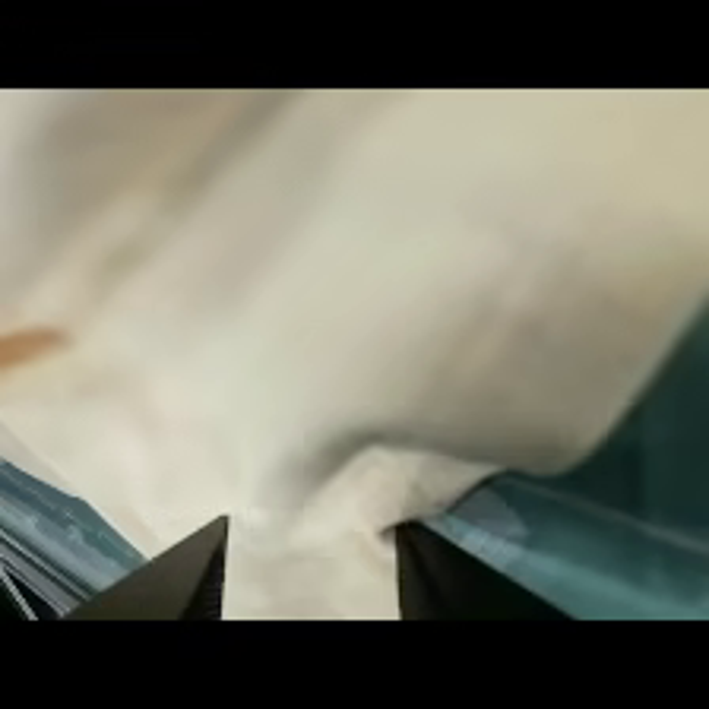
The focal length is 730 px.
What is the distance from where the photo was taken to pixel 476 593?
0.142m

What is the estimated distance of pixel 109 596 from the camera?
138 mm
